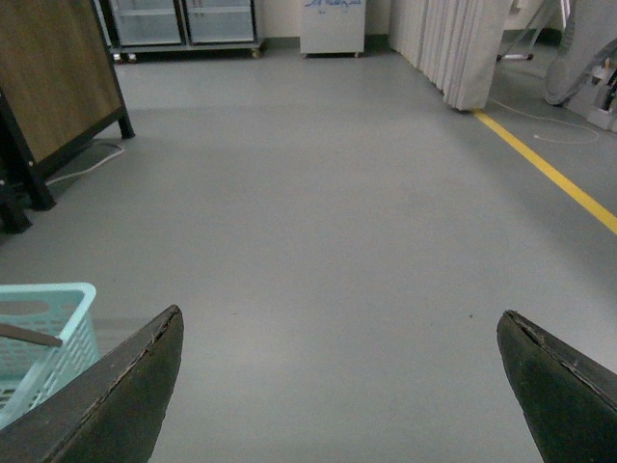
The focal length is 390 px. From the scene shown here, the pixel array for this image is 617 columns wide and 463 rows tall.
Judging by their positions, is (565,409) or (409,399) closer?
(565,409)

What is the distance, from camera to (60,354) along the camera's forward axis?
1.818 ft

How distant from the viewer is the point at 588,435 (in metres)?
0.072

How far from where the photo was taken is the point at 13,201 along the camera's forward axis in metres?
1.141

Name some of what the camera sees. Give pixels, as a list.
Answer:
- basket [67,327]

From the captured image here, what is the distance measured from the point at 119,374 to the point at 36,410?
1.3cm

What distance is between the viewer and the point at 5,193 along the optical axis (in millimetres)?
1112

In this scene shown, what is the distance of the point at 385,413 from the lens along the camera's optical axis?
65.7cm

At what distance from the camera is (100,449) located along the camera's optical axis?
2.63 inches

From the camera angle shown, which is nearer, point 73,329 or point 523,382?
point 523,382

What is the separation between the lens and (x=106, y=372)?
7.3 centimetres

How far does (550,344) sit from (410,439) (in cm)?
62.6

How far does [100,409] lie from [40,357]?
585 mm

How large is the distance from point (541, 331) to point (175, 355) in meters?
0.086

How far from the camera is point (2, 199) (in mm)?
1104

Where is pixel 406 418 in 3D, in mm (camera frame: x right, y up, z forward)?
(166, -309, 649)

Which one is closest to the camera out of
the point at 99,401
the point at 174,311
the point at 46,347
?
the point at 99,401

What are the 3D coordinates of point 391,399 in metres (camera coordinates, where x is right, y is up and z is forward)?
(0.147, -0.291, 0.679)
